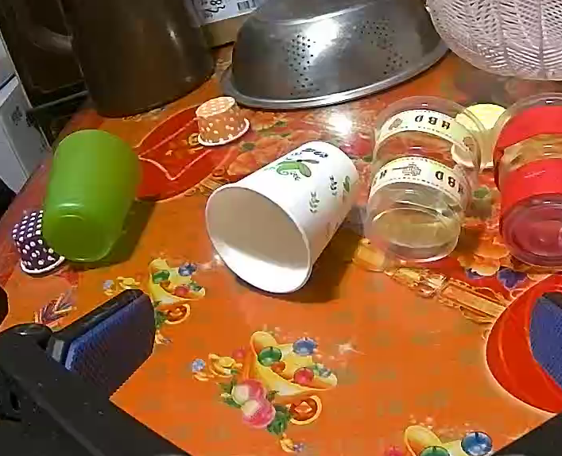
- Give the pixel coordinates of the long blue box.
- There isn't a long blue box in this view.
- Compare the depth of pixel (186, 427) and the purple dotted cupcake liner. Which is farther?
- The purple dotted cupcake liner.
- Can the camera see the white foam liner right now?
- Nope.
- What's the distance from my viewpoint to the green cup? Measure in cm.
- ~41.0 cm.
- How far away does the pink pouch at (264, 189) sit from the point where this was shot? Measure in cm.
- I can't see the pink pouch here.
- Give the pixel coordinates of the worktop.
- (393, 339)
